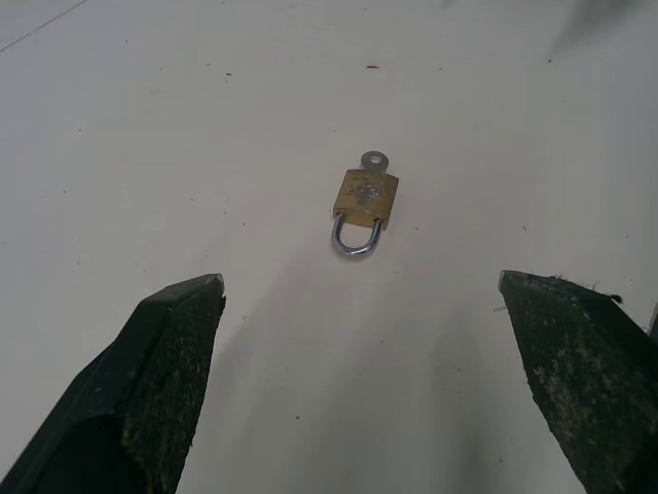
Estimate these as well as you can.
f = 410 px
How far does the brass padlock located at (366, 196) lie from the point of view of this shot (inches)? 6.3
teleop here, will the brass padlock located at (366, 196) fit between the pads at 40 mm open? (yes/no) yes
